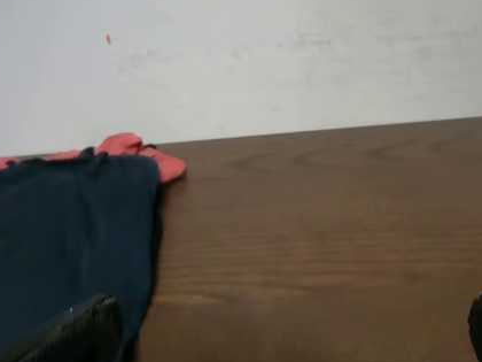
[request] What's the approach-axis offset to the navy fabric located at (39, 226) from the fingertips?
[reply] Approximately 9.3 inches
[request] Operator question: is the navy fabric located at (39, 226) on the right of the gripper? (yes/no)
[reply] No
